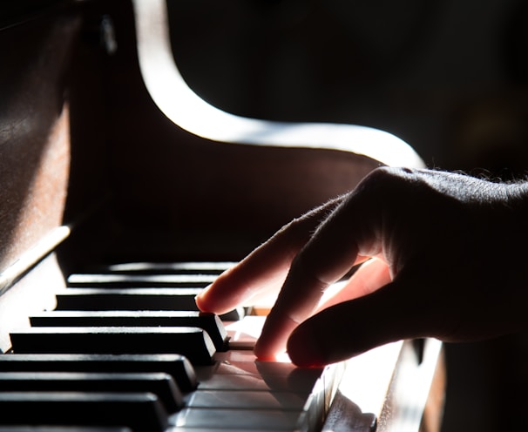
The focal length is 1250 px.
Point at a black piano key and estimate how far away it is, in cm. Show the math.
Location: (117, 340)
Edge pixels: (10, 337), (213, 344)
Span in pixels = √((213 − 10)² + (344 − 337)²) = 203 px
Real span ≈ 9.2 cm
Depth = focal length × real span / span in pixels = 1250 × 9.2 / 203 = 56.7 cm
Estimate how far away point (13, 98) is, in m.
0.635
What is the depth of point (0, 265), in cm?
60.9
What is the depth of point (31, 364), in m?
0.542
